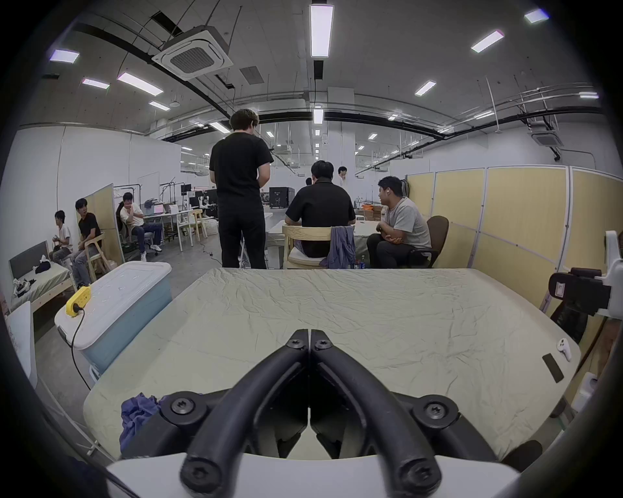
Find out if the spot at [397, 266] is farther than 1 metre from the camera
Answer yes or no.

yes

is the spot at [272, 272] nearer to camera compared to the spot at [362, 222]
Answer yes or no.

yes

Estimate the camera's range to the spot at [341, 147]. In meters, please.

5.88 metres

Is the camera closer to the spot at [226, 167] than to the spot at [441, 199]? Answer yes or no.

yes

